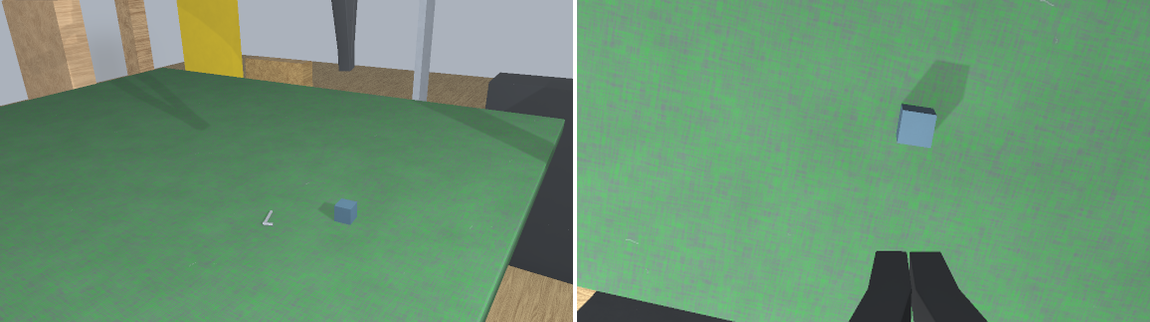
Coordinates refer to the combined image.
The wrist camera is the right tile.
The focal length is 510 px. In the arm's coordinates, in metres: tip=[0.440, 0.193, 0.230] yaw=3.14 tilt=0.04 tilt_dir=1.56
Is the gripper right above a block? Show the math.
Block: at (916, 125)
Going straight down, the gripper lands at: (890, 125)
Gap right in the picture ≈ 0.015 m
Gap up in the picture ≈ 0.004 m
Picture right, in the arm's axes = (cos(yaw), sin(yaw)) = (cos(3.14), sin(3.14)) = (-1.000, 0.002)
Picture up, in the arm's axes = (-sin(yaw), cos(yaw)) = (-0.002, -1.000)
Move = gap right · picture right + gap up · picture up = 0.015 · (-1.000, 0.002) + 0.004 · (-0.002, -1.000) = (-0.015, -0.004) m
Target = tip + move = (0.440, 0.193) + (-0.015, -0.004) = (0.425, 0.189) m
Distance to move = √((-0.015)² + (-0.004)²) = 0.016 m
Lined up (within 0.02 m)? 0.016 < 0.02, so yes
